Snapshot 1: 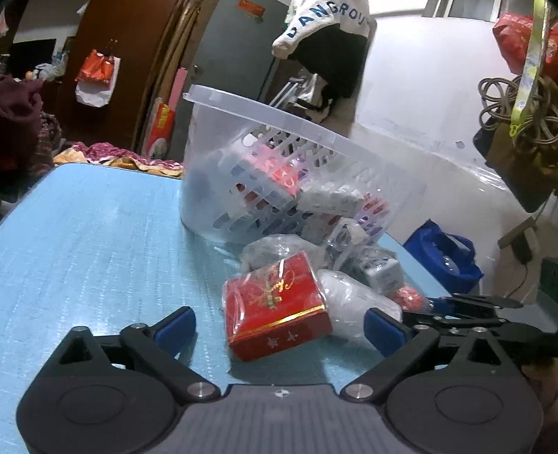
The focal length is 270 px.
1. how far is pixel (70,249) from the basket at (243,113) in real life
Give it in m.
The straight-line distance between the basket at (243,113) and pixel (70,249) is 0.164 m.
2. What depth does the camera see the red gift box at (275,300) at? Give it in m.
The red gift box at (275,300) lies at roughly 0.140 m from the camera.
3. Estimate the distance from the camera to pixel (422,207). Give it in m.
Measured from the camera, pixel (422,207) is 0.866 m away.
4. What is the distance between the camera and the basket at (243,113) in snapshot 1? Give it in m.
The basket at (243,113) in snapshot 1 is at a depth of 0.182 m.
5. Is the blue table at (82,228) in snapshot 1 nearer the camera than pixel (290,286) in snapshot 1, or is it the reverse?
The nearer to the camera, of the blue table at (82,228) in snapshot 1 and pixel (290,286) in snapshot 1, is pixel (290,286) in snapshot 1.
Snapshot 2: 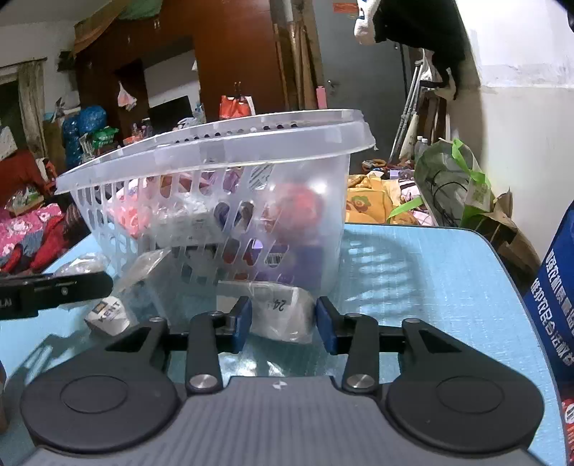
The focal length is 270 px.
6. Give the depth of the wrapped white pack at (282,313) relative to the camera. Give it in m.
The distance from the camera to the wrapped white pack at (282,313) is 0.131 m.
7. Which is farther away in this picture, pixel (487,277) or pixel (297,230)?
Out of pixel (487,277) and pixel (297,230), the one further from the camera is pixel (487,277).
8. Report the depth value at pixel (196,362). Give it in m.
In camera coordinates, pixel (196,362) has a depth of 0.065 m.
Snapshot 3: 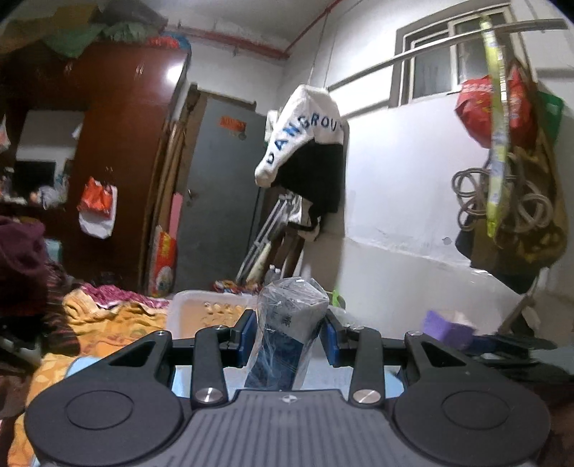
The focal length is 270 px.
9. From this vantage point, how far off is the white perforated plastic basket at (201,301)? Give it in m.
The camera is separated from the white perforated plastic basket at (201,301) by 0.381 m.
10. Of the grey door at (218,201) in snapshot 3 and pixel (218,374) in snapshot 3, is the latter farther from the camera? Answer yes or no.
no
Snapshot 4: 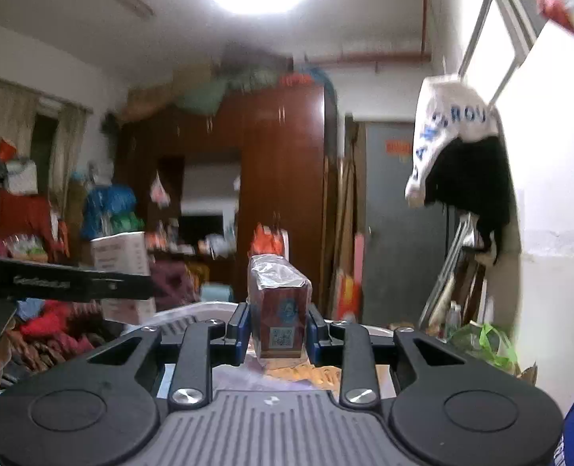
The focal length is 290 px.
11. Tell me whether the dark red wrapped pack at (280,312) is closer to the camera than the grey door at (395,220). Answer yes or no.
yes
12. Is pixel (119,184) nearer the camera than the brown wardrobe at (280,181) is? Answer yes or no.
no
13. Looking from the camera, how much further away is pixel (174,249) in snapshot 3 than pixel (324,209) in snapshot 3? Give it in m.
From the camera, pixel (174,249) in snapshot 3 is more distant than pixel (324,209) in snapshot 3 by 1.049 m.
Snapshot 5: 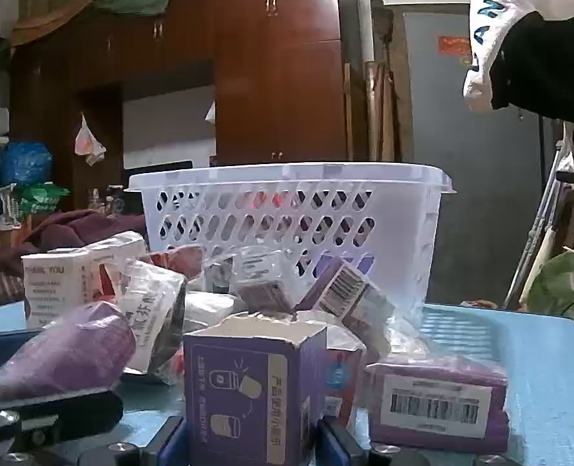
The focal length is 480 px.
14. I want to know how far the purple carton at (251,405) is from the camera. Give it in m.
Measured from the camera, the purple carton at (251,405) is 0.120 m away.
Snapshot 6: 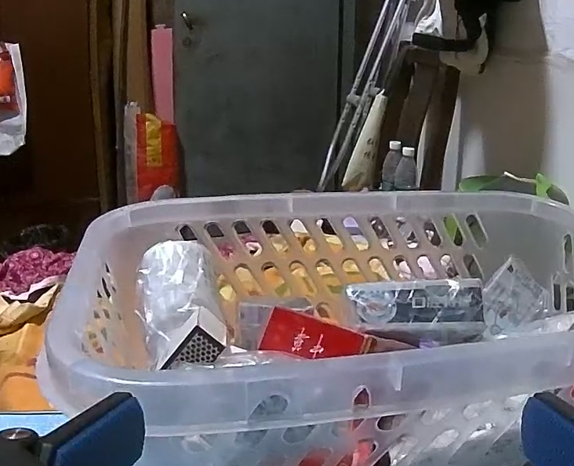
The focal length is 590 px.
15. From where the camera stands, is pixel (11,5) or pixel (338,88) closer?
Pixel (11,5) and pixel (338,88) differ in depth, and the closer of them is pixel (11,5).
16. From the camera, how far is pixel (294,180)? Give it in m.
Pixel (294,180) lies at roughly 2.777 m from the camera.
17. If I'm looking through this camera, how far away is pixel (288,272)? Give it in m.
The estimated depth of pixel (288,272) from the camera is 0.355 m.
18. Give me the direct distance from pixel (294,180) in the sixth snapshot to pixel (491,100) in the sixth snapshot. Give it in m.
The distance separating pixel (294,180) in the sixth snapshot and pixel (491,100) in the sixth snapshot is roughly 1.462 m.
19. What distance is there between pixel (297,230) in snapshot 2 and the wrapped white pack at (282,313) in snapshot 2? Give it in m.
As the crow flies, pixel (297,230) in snapshot 2 to the wrapped white pack at (282,313) in snapshot 2 is 0.053 m.
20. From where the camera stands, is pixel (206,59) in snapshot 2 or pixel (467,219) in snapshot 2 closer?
Out of pixel (206,59) in snapshot 2 and pixel (467,219) in snapshot 2, closest to the camera is pixel (467,219) in snapshot 2.
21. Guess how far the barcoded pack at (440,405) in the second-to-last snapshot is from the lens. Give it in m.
The barcoded pack at (440,405) in the second-to-last snapshot sits 0.183 m from the camera.
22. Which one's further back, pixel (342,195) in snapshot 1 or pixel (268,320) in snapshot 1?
Comparing how far pixel (342,195) in snapshot 1 and pixel (268,320) in snapshot 1 are from the camera, the farther is pixel (342,195) in snapshot 1.
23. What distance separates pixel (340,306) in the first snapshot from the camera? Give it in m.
Pixel (340,306) in the first snapshot has a depth from the camera of 0.172 m.
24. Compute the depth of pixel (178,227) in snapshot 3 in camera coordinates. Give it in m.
By my estimate, pixel (178,227) in snapshot 3 is 2.507 m from the camera.
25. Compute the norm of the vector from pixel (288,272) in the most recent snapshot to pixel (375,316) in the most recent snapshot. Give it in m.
In the real scene, pixel (288,272) in the most recent snapshot and pixel (375,316) in the most recent snapshot are separated by 0.101 m, point to point.
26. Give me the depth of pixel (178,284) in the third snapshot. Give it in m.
The distance between the lens and pixel (178,284) in the third snapshot is 2.591 m.
